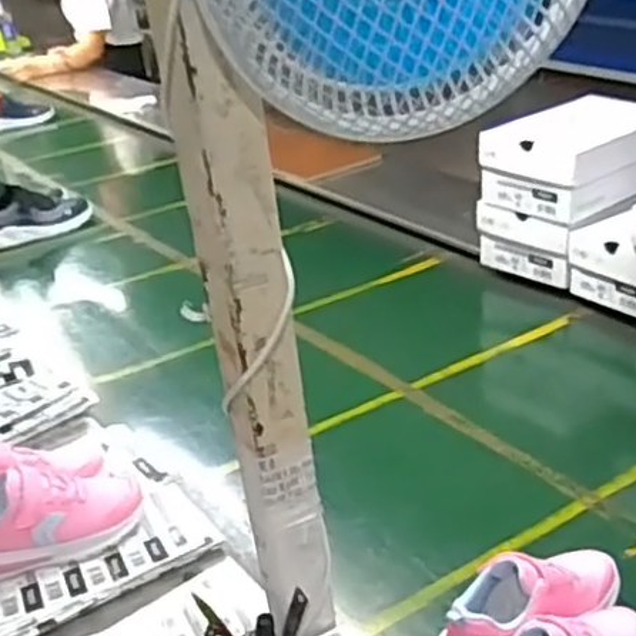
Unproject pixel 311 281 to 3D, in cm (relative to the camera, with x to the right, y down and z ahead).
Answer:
(-0.9, -7.4, 203.1)

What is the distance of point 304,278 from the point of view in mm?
2029

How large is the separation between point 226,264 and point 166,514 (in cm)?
52.7

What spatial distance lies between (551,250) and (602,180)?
134 mm

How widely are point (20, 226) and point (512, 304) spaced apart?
1.047 metres

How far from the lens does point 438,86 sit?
0.545 meters

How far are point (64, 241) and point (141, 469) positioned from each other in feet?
3.697

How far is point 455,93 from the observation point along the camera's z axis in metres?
0.547

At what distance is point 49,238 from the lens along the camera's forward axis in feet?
6.552

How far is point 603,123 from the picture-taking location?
146.2 centimetres

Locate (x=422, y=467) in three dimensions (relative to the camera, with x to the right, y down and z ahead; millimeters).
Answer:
(127, 181, 1035)

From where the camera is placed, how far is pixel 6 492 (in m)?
0.897

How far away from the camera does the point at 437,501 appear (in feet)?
3.290

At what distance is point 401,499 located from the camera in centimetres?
102.0

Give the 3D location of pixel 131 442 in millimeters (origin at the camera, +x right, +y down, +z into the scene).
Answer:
(-237, 164, 1141)

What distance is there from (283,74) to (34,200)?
158.6cm

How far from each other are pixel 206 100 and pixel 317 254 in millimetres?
1518

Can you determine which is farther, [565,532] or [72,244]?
[72,244]

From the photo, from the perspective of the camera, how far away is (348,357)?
4.305ft
